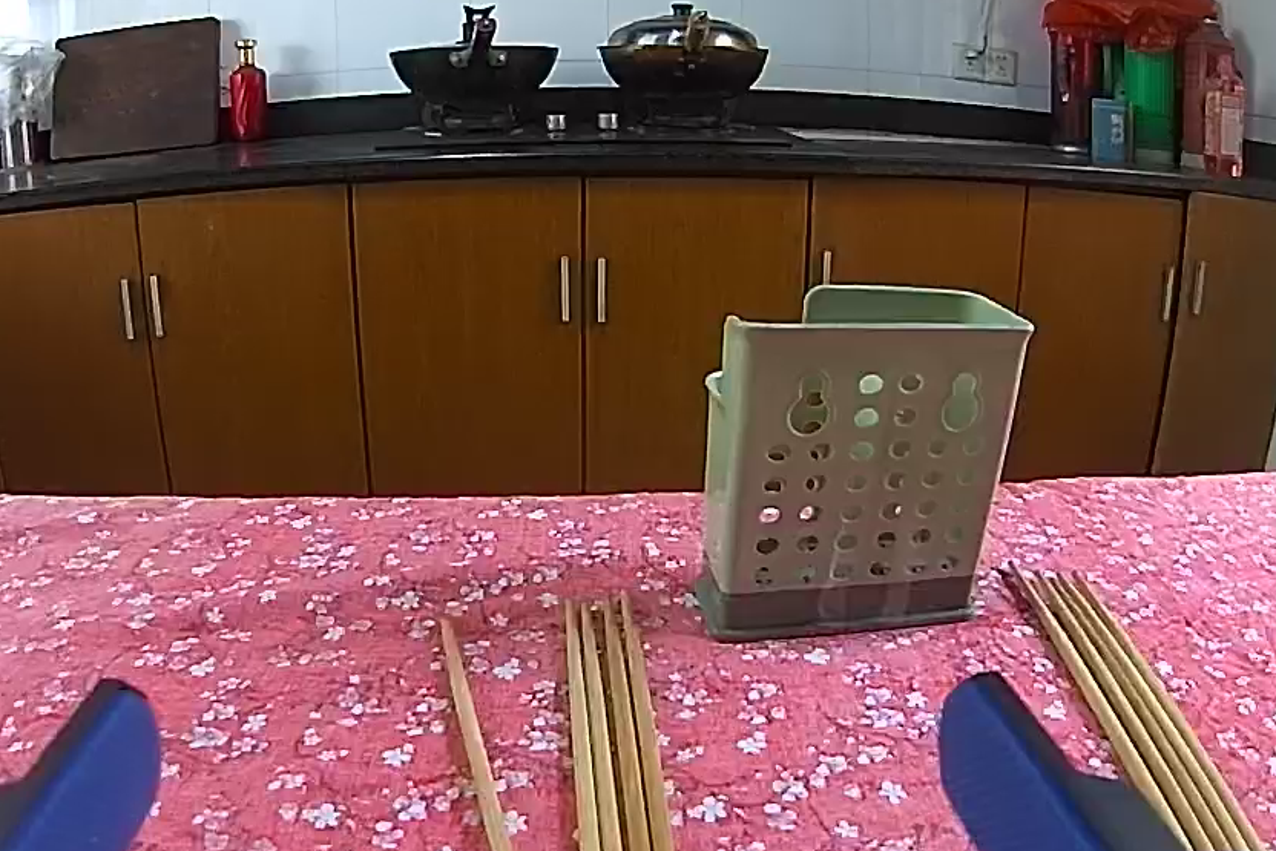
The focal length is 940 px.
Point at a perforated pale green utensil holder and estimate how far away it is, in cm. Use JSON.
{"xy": [853, 427], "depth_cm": 37.2}
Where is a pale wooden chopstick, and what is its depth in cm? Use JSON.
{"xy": [462, 696], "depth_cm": 35.9}
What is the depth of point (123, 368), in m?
1.586
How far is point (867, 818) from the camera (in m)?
0.291
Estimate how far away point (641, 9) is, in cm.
194.1
